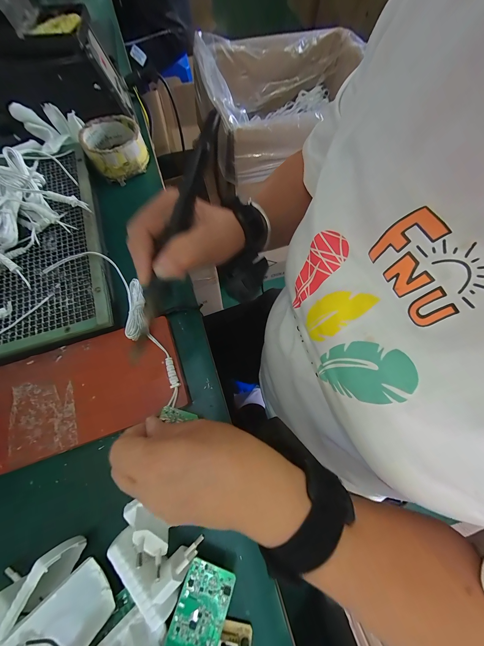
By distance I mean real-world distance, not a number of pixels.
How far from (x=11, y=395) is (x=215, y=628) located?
258 millimetres

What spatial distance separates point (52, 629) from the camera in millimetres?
153

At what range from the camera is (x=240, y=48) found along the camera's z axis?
0.696m

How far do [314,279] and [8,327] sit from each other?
11.80 inches

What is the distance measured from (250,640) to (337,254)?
28.6cm

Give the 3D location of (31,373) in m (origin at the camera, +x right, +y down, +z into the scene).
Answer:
(-0.210, 0.051, 0.245)

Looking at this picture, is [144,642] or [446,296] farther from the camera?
[144,642]

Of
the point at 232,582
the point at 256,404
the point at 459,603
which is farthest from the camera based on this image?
the point at 256,404

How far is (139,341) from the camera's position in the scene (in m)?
0.246

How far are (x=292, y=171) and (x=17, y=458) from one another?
394 mm

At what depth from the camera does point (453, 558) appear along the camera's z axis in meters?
0.153

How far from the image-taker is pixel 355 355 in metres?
0.154

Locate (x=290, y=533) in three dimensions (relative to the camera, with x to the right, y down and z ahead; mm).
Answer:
(27, 117, 136)

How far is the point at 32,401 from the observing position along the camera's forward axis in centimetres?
23.4

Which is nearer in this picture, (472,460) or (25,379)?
(472,460)

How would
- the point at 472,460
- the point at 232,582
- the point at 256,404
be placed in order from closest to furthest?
the point at 472,460 → the point at 232,582 → the point at 256,404

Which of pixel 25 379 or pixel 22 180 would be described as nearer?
pixel 25 379

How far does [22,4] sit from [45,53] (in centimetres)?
4.3

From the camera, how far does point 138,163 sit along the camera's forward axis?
1.160ft

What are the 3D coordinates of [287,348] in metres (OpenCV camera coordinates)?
(0.050, 0.028, 0.269)

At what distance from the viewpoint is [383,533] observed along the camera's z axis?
17.3cm

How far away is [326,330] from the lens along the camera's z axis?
0.575 feet

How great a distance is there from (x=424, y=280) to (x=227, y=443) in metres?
0.149
